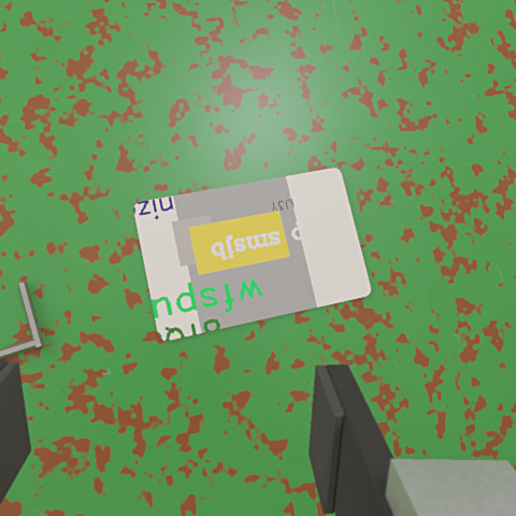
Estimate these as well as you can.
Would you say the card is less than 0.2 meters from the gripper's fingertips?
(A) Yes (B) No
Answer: (A) Yes
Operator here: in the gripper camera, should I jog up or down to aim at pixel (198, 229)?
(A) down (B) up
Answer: (B) up
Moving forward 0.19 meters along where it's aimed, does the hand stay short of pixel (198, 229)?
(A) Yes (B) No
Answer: (B) No
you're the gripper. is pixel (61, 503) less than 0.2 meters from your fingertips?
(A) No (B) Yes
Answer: (B) Yes
